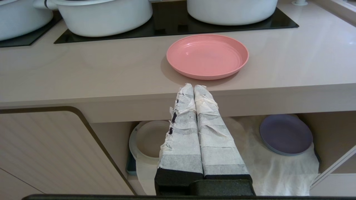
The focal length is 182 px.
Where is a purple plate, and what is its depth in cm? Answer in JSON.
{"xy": [285, 134], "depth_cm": 75.9}
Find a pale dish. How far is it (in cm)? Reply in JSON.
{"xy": [148, 139], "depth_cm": 80.6}
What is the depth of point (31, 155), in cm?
58.7
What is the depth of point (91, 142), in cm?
51.6
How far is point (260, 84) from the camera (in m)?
0.39
